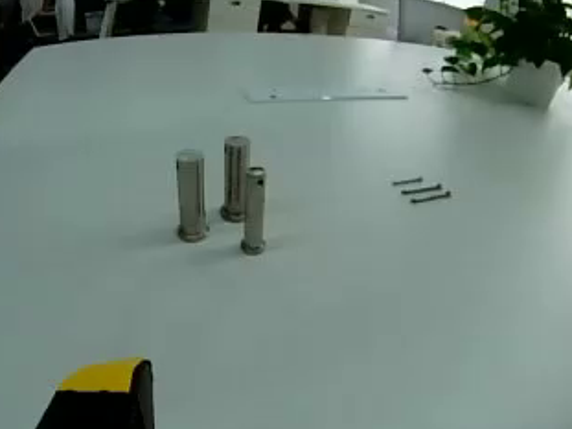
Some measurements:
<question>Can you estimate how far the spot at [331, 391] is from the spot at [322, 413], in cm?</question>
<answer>2.0</answer>
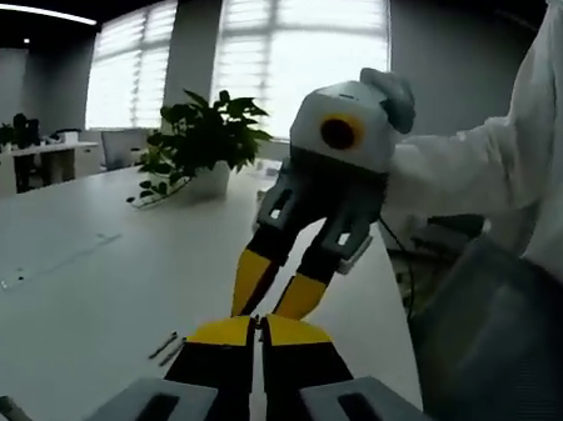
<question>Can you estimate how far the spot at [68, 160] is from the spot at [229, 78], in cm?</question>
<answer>217.7</answer>
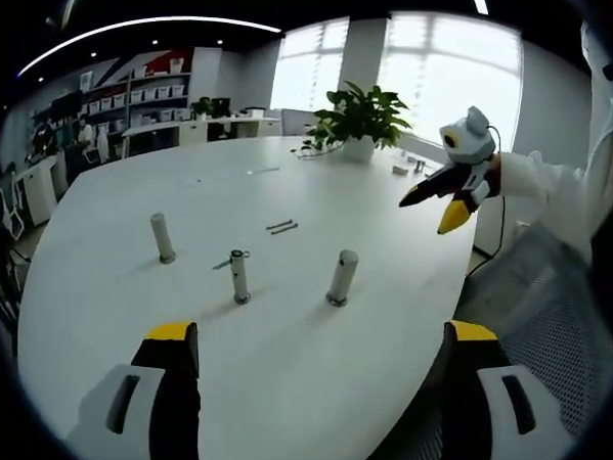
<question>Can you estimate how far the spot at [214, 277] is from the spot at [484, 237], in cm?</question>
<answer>255.9</answer>
